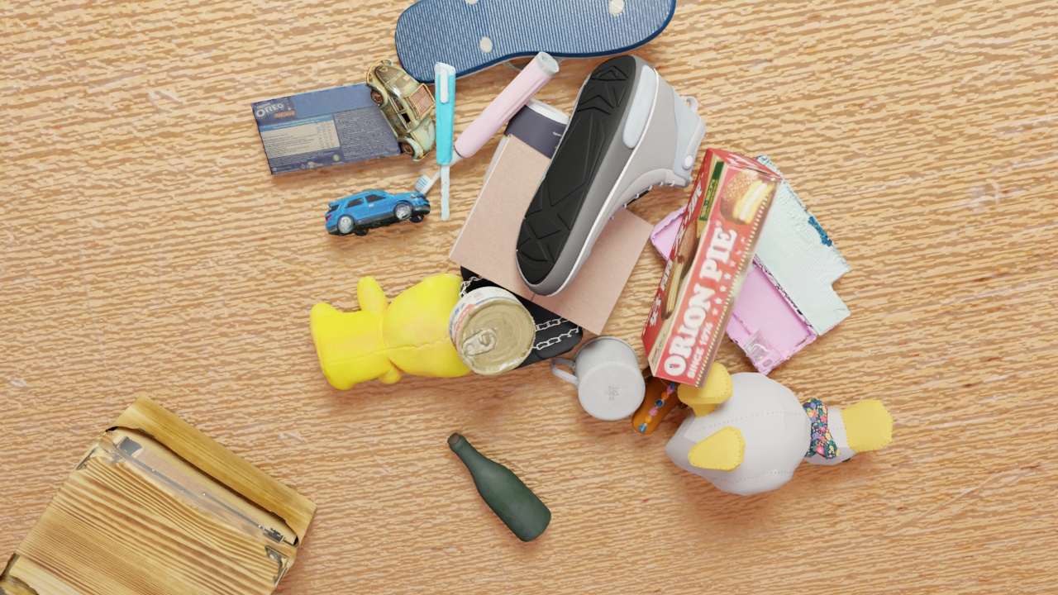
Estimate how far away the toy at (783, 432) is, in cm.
90.7
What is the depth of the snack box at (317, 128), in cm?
83.2
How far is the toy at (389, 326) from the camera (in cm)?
89.1
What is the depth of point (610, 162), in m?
0.746
